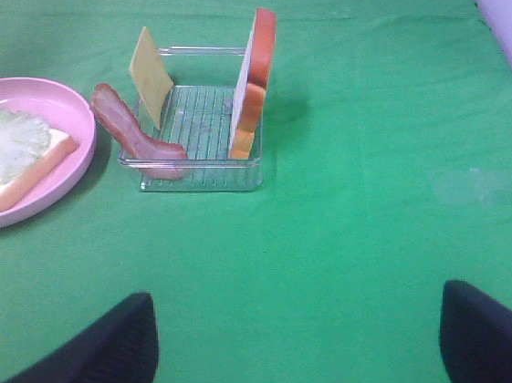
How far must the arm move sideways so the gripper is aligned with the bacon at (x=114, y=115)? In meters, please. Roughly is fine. 0.16 meters left
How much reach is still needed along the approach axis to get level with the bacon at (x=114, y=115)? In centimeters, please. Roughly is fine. 33 centimeters
